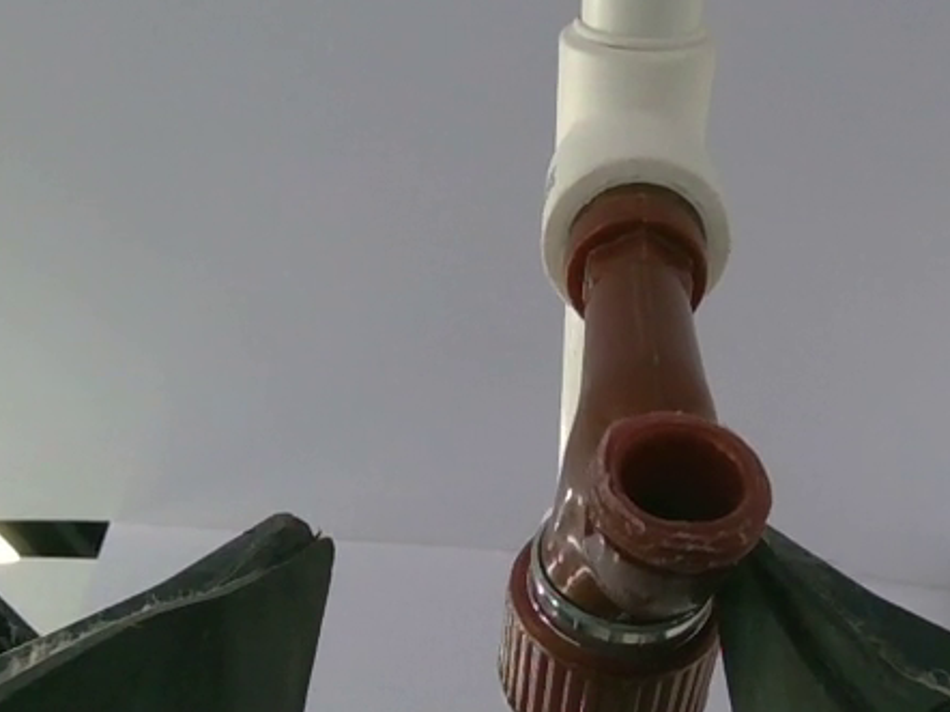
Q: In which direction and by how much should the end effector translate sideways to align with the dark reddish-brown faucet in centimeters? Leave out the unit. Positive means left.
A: -1.9
